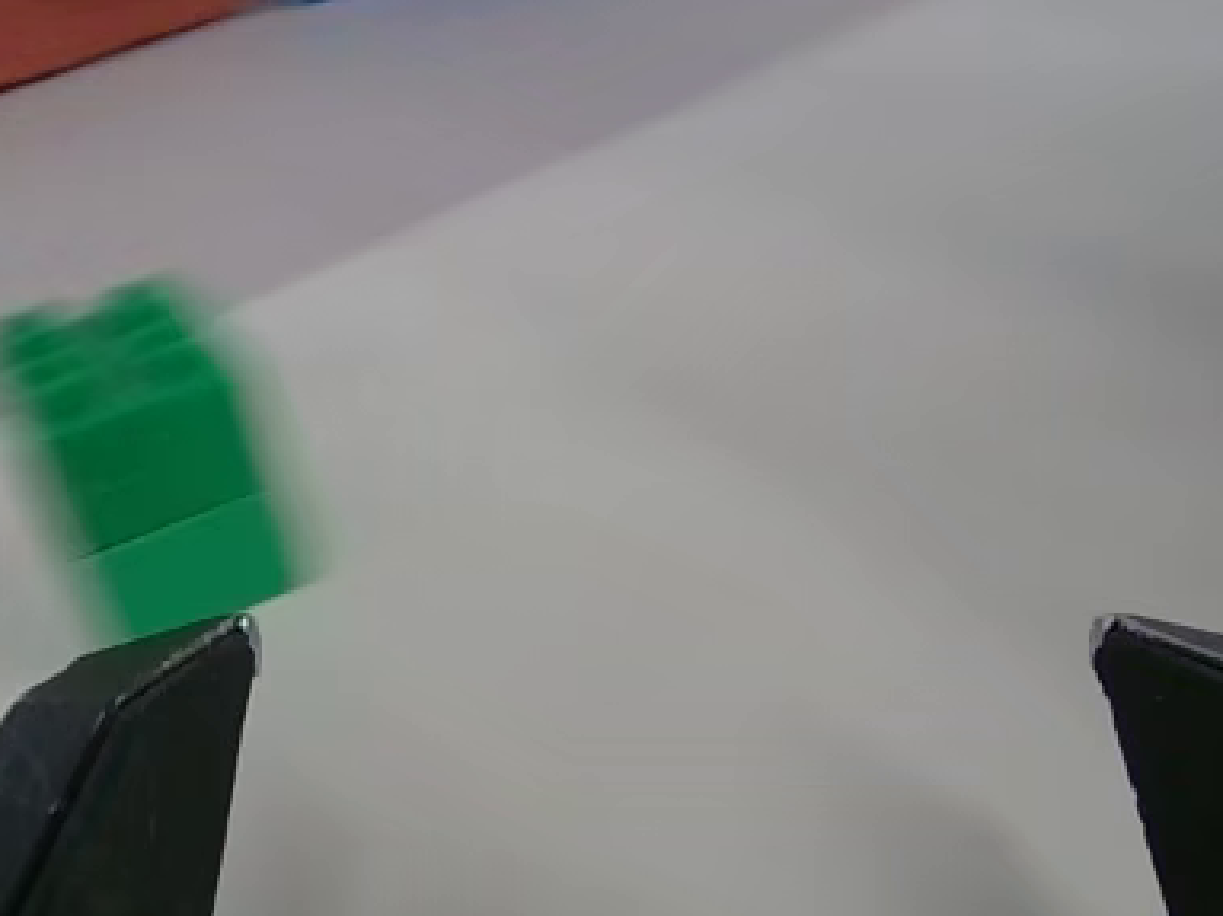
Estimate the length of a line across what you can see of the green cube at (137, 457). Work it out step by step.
True size: about 2.9 cm
Endpoints: (45, 490), (250, 418)
Size in pixels = sqrt((250 - 45)^2 + (490 - 418)^2) = 217 px
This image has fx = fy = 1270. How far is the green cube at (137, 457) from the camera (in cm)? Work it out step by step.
Depth = focal length * true size / size in pixels = 1270 * 2.9 / 217 = 17.0 cm
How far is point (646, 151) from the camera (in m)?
0.31
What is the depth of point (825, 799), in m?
0.14
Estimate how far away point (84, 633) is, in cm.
18.8
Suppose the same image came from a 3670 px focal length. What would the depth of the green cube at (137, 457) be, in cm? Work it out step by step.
Depth = focal length * true size / size in pixels = 3670 * 2.9 / 217 = 49.0 cm
